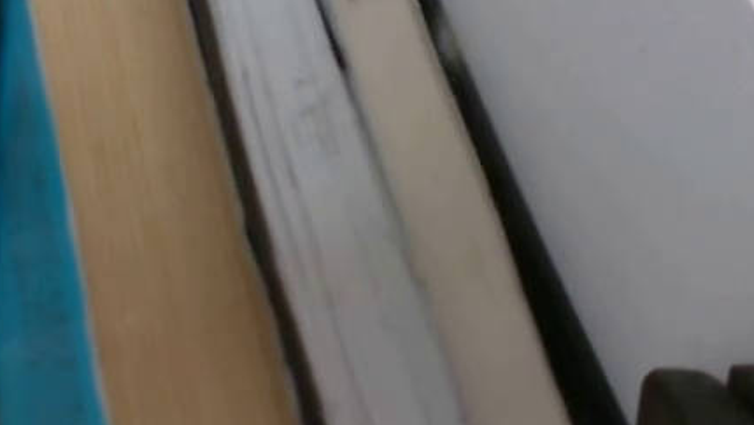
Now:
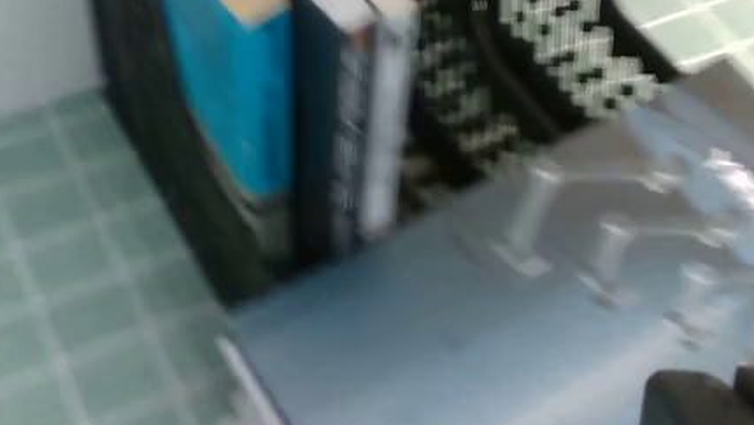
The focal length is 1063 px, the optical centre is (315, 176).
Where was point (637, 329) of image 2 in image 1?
out of view
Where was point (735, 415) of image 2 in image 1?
on the gripper
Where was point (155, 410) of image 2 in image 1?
out of view
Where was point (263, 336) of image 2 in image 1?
out of view
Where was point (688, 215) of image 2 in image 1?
out of view
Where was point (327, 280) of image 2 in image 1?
out of view
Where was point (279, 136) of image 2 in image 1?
out of view
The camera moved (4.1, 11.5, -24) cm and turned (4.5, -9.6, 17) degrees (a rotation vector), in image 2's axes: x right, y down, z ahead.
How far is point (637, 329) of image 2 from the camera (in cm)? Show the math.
Same point in image 1: out of view, so can't triangulate
Depth: about 45.5 cm
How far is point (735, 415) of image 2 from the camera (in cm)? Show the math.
Same point in image 1: it moves with the camera, so can't triangulate
Depth: about 9.9 cm
